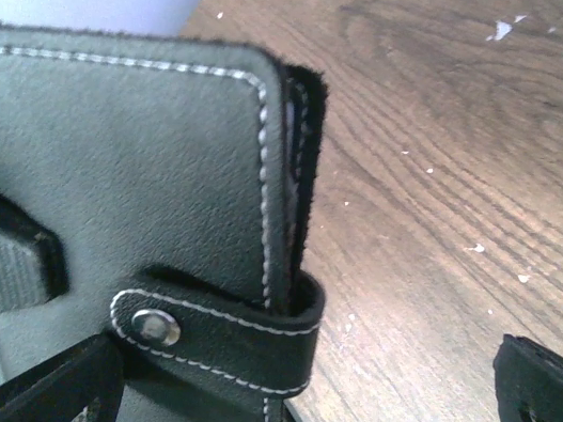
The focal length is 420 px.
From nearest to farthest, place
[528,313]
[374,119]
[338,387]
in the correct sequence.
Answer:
1. [528,313]
2. [338,387]
3. [374,119]

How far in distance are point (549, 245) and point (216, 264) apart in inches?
10.15

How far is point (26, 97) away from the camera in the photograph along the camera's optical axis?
0.231 ft

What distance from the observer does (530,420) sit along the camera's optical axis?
0.262ft

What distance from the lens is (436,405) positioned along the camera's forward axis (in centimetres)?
28.0

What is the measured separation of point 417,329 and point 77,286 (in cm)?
26.1

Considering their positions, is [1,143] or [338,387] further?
[338,387]

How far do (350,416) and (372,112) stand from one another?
24.4 cm

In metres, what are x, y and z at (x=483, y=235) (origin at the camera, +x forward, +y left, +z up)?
(0.281, -0.140, -0.017)

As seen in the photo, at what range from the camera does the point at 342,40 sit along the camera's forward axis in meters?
0.382

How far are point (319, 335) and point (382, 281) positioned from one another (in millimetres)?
71

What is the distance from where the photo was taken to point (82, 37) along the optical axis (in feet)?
0.207

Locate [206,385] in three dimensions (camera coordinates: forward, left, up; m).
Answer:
(0.087, 0.015, -0.036)

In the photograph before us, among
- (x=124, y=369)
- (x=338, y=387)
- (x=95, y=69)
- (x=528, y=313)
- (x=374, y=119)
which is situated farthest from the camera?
(x=374, y=119)

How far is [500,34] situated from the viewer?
0.298 meters

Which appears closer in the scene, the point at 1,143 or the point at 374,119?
the point at 1,143

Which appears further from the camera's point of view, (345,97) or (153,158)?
(345,97)

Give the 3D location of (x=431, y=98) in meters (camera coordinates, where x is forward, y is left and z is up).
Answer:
(0.321, -0.118, 0.088)

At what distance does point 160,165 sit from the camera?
0.070 m

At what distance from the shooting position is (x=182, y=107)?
64 millimetres

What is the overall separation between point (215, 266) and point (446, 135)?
0.912 ft

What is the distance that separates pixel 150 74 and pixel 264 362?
5.5 cm

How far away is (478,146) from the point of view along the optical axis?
0.294 meters
